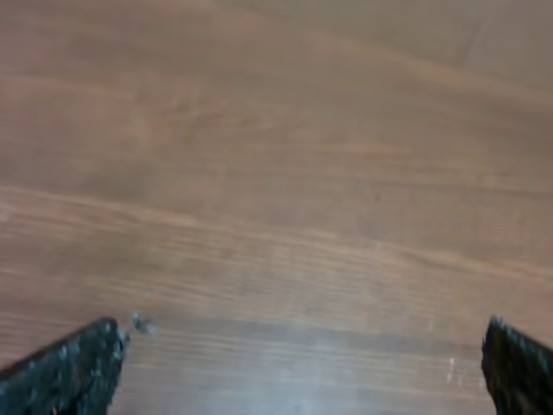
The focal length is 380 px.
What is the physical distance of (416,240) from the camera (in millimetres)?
276

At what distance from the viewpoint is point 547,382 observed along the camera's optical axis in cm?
6.7

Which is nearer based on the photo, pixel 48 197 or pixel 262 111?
pixel 48 197

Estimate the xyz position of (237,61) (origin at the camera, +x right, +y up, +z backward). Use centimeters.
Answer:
(-4.0, 15.6, -40.4)

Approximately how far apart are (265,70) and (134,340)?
306 millimetres

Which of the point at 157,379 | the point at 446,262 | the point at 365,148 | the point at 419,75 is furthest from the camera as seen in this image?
the point at 419,75

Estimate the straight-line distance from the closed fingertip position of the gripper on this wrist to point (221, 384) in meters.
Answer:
0.11

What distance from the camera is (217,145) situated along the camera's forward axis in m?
0.30

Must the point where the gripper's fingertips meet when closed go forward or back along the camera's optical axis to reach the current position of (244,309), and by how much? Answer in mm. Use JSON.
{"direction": "forward", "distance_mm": 118}

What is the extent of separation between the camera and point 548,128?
469mm

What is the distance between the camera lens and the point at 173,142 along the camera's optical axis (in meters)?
0.30

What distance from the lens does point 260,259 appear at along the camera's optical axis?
0.24 meters

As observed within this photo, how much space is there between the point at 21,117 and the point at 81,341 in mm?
261

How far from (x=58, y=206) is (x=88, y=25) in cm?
24.5

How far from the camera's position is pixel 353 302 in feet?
0.75

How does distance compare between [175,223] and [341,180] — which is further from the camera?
[341,180]

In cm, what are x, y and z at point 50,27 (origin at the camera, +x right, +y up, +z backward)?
(-21.4, 17.2, -37.2)

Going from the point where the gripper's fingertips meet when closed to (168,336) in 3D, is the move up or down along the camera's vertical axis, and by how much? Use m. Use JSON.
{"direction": "down", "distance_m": 0.032}

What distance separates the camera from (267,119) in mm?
344

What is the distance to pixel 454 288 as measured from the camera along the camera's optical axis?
252 millimetres

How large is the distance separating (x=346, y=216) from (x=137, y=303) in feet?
0.50

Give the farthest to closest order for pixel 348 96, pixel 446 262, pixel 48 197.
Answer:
1. pixel 348 96
2. pixel 446 262
3. pixel 48 197

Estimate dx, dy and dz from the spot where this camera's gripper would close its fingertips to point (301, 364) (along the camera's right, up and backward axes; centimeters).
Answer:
(0.6, -5.0, -10.3)

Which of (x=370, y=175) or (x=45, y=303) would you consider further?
(x=370, y=175)

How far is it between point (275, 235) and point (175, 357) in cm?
9.8

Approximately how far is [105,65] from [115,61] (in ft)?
0.04

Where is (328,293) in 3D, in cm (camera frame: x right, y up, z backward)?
(3.3, -5.3, -23.0)
